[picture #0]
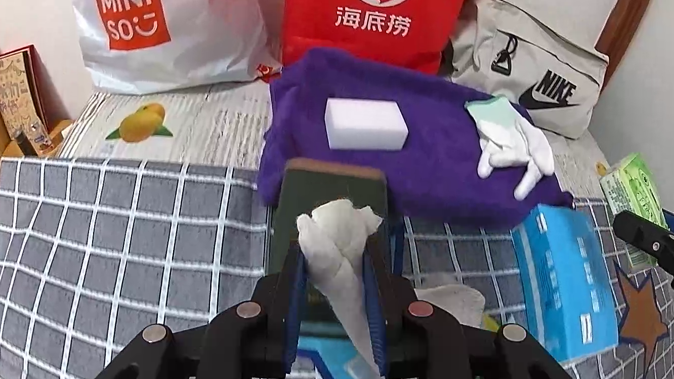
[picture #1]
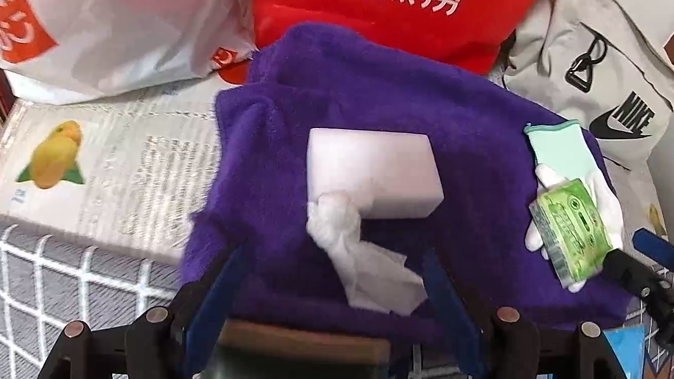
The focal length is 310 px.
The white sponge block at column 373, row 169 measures 5.4 centimetres across.
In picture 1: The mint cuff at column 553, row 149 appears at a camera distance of 23.6 centimetres.
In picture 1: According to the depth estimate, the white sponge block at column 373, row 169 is 17.9 centimetres from the camera.
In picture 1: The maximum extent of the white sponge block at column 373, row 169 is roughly 8.1 centimetres.
